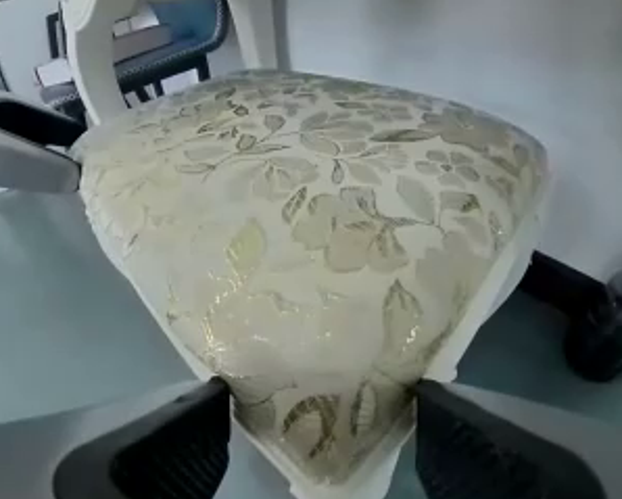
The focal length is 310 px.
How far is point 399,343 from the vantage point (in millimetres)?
100

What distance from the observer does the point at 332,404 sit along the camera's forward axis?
97mm

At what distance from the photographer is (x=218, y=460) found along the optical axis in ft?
0.315

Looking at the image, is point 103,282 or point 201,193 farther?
point 103,282

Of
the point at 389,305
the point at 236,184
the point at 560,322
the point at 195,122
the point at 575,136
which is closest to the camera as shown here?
the point at 389,305

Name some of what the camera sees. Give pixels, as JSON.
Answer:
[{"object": "dark bottle", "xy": [618, 320]}]

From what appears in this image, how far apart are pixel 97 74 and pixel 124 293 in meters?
0.475

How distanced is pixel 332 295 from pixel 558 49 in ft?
1.489

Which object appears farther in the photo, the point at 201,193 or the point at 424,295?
the point at 201,193

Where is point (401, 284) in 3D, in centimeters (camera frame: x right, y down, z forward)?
(3.2, 1.3, 10.7)

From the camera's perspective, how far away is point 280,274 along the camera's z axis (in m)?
0.112

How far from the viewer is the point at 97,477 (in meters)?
0.050

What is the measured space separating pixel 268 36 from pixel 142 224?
24.92 inches

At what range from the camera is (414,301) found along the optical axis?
10.5 cm

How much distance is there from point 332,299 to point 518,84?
18.14 inches

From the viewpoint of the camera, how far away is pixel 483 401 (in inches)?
3.16

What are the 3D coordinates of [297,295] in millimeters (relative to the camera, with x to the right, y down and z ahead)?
(-5, 16, 107)

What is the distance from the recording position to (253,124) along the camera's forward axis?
0.162 metres
